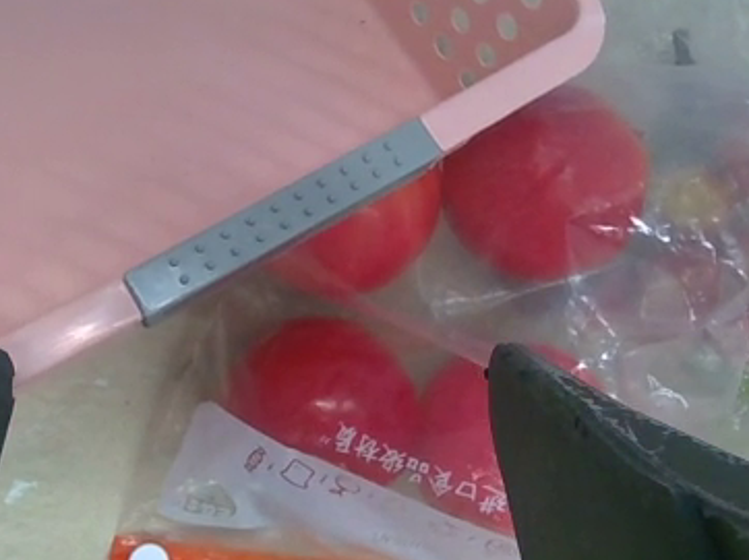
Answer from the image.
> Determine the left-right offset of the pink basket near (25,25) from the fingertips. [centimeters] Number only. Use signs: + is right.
-8.7
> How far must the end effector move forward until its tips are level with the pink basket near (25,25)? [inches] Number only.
6.7
